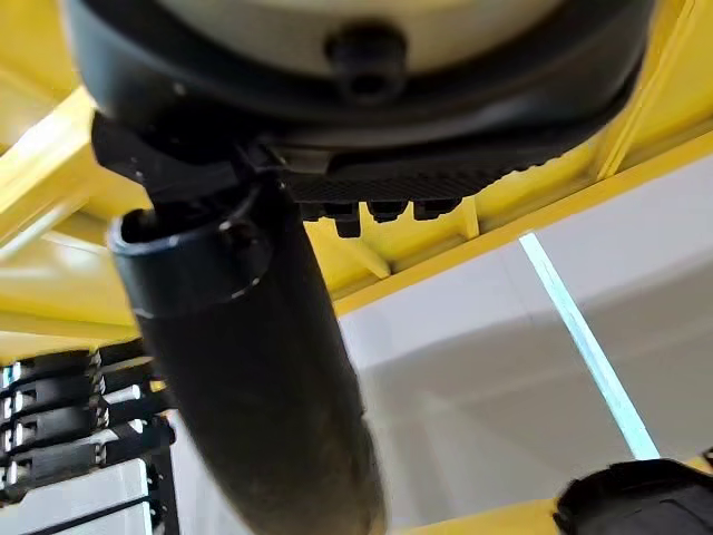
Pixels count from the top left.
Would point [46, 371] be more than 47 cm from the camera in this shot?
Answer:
no
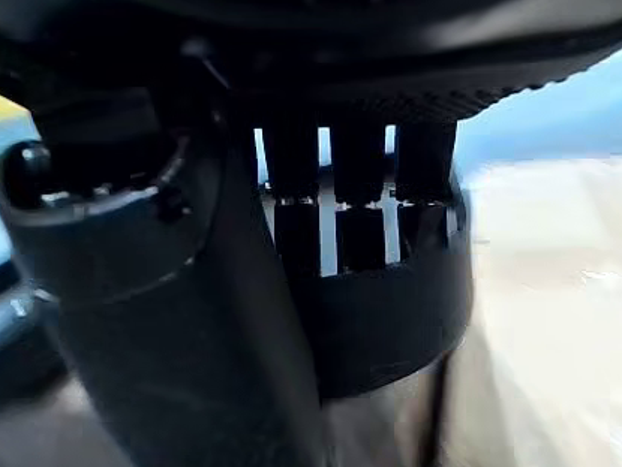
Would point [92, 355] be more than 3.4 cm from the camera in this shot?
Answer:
yes
